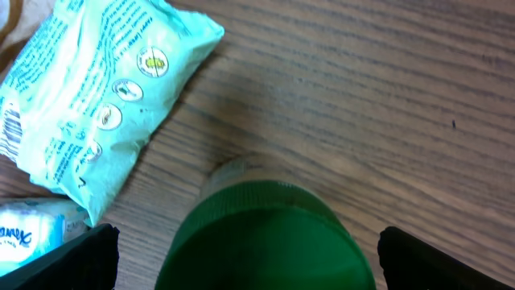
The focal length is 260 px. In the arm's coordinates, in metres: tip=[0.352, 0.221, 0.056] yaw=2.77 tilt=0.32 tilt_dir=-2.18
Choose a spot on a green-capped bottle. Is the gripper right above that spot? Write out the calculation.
Green-capped bottle: at (265, 237)
Going straight down, the gripper lands at: (254, 239)
Gap right in the picture ~ 0.001 m
Gap up in the picture ~ 0.013 m
Picture right, in the arm's axes = (cos(yaw), sin(yaw)) = (cos(2.77), sin(2.77)) = (-0.932, 0.363)
Picture up, in the arm's axes = (-sin(yaw), cos(yaw)) = (-0.363, -0.932)
Move = gap right * picture right + gap up * picture up = 0.001 * (-0.932, 0.363) + 0.013 * (-0.363, -0.932) = (-0.006, -0.012) m
Target = tip + move = (0.352, 0.221) + (-0.006, -0.012) = (0.346, 0.209) m
Distance to move = sqrt((-0.006)**2 + (-0.012)**2) = 0.013 m
Lined up (within 0.02 m)? 0.013 < 0.02, so yes
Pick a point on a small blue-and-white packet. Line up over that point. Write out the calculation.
Small blue-and-white packet: at (29, 229)
Going straight down, the gripper lands at: (254, 239)
Gap right in the picture ~ -0.108 m
Gap up in the picture ~ -0.012 m (measured in the arm's xy plane; from this camera angle, the point appears above the landing spot)
Picture right, in the arm's axes = (cos(yaw), sin(yaw)) = (cos(2.77), sin(2.77)) = (-0.932, 0.363)
Picture up, in the arm's axes = (-sin(yaw), cos(yaw)) = (-0.363, -0.932)
Move = gap right * picture right + gap up * picture up = -0.108 * (-0.932, 0.363) + (-0.012) * (-0.363, -0.932) = (0.105, -0.028) m
Target = tip + move = (0.352, 0.221) + (0.105, -0.028) = (0.457, 0.193) m
Distance to move = sqrt(0.105**2 + (-0.028)**2) = 0.109 m
Lined up before moving (within 0.02 m)? 0.109 >= 0.02, so no
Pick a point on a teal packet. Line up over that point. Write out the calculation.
Teal packet: at (88, 105)
Going straight down, the gripper lands at: (254, 239)
Gap right in the picture ~ -0.077 m
Gap up in the picture ~ 0.049 m
Picture right, in the arm's axes = (cos(yaw), sin(yaw)) = (cos(2.77), sin(2.77)) = (-0.932, 0.363)
Picture up, in the arm's axes = (-sin(yaw), cos(yaw)) = (-0.363, -0.932)
Move = gap right * picture right + gap up * picture up = -0.077 * (-0.932, 0.363) + 0.049 * (-0.363, -0.932) = (0.054, -0.074) m
Target = tip + move = (0.352, 0.221) + (0.054, -0.074) = (0.406, 0.147) m
Distance to move = sqrt(0.054**2 + (-0.074)**2) = 0.092 m
Lined up before moving (within 0.02 m)? 0.092 >= 0.02, so no
